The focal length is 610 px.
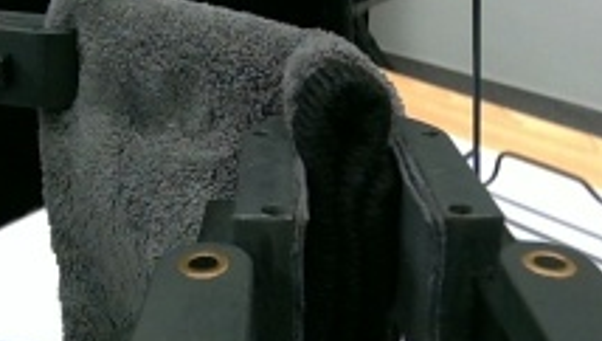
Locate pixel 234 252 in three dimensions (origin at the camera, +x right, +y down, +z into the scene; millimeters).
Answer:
(-8, 9, 71)

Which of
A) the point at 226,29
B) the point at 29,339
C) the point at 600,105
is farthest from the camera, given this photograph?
the point at 600,105

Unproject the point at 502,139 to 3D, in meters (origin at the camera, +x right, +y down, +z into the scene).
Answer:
(0.178, -0.028, 0.546)

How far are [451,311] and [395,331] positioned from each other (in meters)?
0.017

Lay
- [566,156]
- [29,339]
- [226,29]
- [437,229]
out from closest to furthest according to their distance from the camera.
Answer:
1. [437,229]
2. [226,29]
3. [29,339]
4. [566,156]

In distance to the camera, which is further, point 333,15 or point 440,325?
point 333,15

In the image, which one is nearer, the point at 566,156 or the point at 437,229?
the point at 437,229

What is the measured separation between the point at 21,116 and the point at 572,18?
4.306ft

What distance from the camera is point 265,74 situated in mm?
133

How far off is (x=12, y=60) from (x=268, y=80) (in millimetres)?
95

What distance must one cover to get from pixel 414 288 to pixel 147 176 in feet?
0.344

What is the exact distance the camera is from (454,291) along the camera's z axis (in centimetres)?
7.9

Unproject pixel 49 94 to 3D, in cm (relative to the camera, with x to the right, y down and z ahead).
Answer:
(-7.8, -2.4, 18.6)

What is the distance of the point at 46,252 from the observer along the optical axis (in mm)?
472

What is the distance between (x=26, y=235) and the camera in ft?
1.608

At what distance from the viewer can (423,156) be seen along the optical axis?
0.300 feet

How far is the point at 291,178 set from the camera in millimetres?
86

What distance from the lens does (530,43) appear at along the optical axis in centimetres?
156.7

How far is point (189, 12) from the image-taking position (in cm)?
16.1

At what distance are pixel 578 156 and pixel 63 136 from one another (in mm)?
440

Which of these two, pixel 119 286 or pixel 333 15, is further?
pixel 333 15

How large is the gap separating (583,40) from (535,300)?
5.171ft

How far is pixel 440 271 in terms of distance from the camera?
0.078 metres
